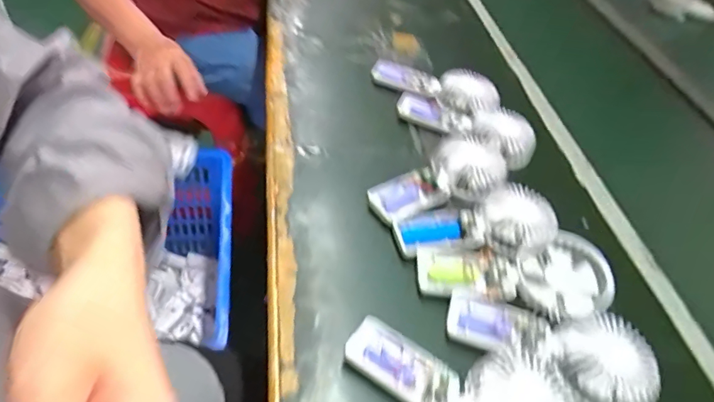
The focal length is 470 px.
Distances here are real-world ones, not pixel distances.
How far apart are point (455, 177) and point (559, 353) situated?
0.757ft

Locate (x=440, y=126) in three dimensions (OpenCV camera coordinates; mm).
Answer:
(114, -101, 640)

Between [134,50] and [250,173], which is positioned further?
[250,173]

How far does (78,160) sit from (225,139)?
839mm

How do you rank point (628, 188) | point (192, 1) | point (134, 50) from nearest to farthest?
point (134, 50) → point (192, 1) → point (628, 188)

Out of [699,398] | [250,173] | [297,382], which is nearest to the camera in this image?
[297,382]

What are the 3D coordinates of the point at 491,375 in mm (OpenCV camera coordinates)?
(111, 145, 392)

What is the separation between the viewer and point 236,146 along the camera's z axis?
1.130m

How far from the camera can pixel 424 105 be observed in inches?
26.02

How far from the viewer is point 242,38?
0.906 m

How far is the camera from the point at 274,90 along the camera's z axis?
65.1 centimetres

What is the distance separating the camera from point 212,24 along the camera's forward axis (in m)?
0.889

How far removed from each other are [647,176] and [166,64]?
1327 mm

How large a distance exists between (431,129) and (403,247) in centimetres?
22.1

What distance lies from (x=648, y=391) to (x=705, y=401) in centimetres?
9.1

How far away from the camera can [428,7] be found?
2.953 feet

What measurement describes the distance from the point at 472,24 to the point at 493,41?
0.161 ft

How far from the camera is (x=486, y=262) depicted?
485 mm

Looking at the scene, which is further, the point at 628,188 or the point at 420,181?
the point at 628,188

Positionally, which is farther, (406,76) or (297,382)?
(406,76)

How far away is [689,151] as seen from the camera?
48.35 inches

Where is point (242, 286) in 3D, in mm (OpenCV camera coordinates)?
(-298, 224, 1233)

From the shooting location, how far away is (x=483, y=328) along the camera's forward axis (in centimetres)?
43.8
